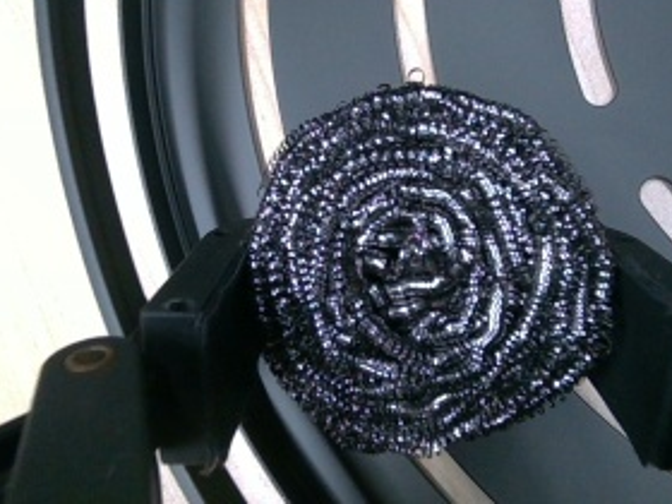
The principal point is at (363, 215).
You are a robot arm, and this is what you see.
**Estimate the offset from the camera to the round steel-wool scourer in m, expressed along x right, y down, z forward.**
0.008, 0.005, 0.064

